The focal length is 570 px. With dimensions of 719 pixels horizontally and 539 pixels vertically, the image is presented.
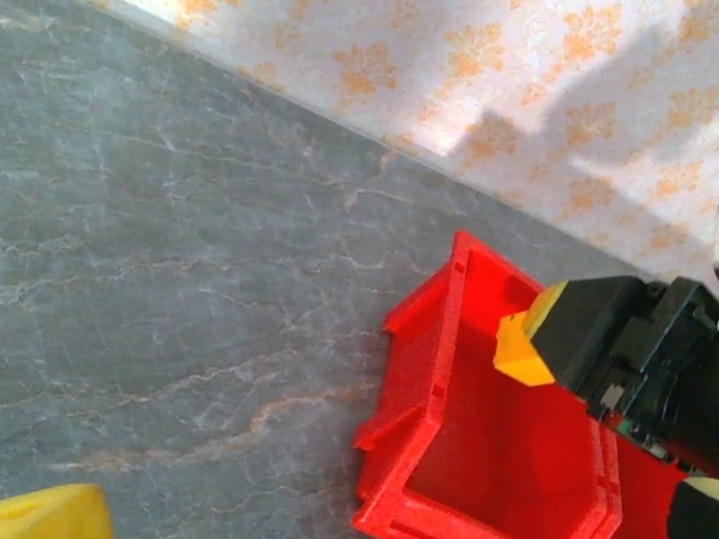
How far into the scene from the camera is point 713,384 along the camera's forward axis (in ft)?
0.685

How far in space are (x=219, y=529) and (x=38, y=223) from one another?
7.07 inches

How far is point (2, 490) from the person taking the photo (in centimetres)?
22.7

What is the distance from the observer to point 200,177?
0.375 m

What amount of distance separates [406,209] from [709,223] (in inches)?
16.28

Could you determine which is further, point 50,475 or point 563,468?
point 563,468

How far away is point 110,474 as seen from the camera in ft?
0.822

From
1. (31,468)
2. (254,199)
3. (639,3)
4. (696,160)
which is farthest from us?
(696,160)

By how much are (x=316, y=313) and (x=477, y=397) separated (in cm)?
13.1

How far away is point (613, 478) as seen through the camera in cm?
30.4

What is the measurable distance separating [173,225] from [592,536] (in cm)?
29.3

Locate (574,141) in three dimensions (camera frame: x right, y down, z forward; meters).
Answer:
(0.211, -0.126, 0.557)

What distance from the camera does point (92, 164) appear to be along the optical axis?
0.336 m

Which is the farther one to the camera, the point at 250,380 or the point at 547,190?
the point at 547,190

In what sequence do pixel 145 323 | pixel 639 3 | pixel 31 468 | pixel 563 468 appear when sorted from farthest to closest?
pixel 639 3, pixel 563 468, pixel 145 323, pixel 31 468

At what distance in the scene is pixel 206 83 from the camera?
430mm

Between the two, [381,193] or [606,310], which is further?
[381,193]

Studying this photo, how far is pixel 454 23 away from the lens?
1.510 feet

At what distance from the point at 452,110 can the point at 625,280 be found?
31.3 centimetres

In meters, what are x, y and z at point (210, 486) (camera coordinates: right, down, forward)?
(-0.071, 0.104, 0.270)

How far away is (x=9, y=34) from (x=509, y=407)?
0.401m

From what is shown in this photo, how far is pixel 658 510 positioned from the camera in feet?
1.263

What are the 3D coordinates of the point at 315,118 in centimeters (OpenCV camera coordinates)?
(-3.6, -12.5, 47.9)
